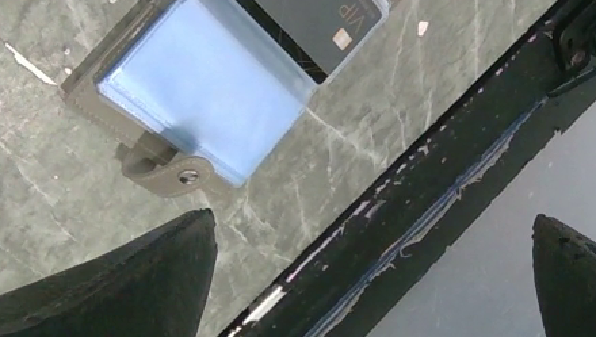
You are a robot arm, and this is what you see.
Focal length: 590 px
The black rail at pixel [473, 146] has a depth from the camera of 44.6 centimetres.
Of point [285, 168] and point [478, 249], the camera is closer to point [285, 168].
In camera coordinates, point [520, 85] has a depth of 43.9 centimetres.
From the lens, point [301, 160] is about 36.3 centimetres away.
